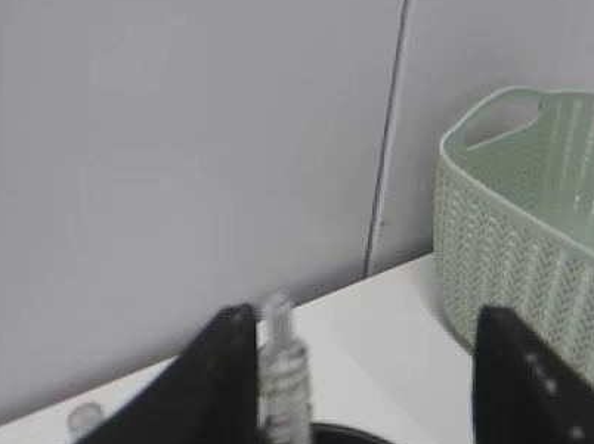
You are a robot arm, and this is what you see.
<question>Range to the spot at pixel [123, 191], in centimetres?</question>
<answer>28.0</answer>
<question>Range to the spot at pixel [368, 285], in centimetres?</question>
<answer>37.8</answer>
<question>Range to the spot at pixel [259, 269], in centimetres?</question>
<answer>34.7</answer>
